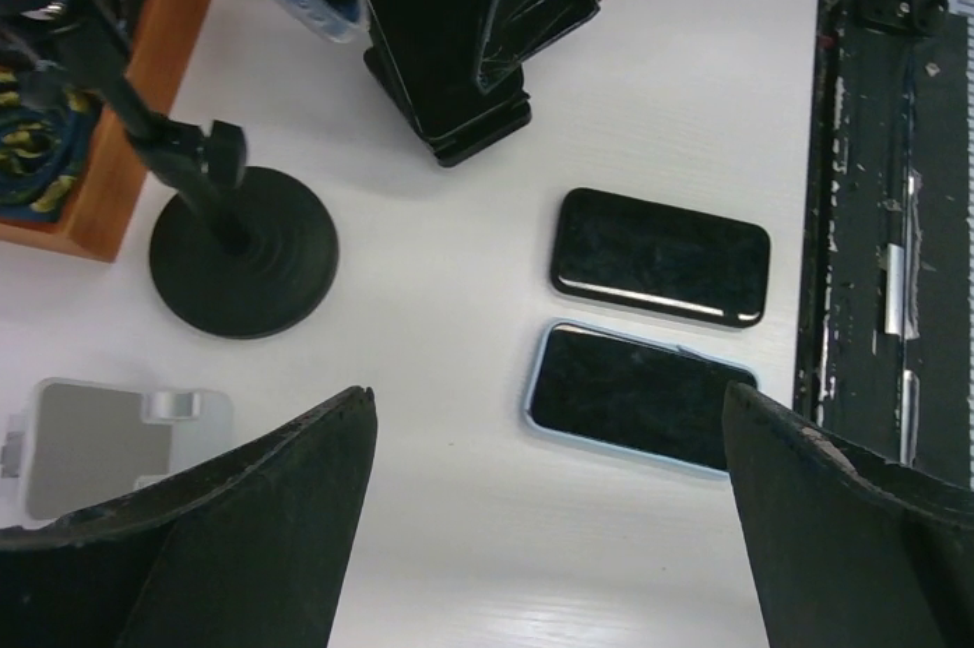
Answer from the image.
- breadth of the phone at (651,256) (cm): 8
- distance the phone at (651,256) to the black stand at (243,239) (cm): 26
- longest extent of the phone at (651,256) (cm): 15
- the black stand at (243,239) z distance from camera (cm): 36
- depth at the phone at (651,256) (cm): 41
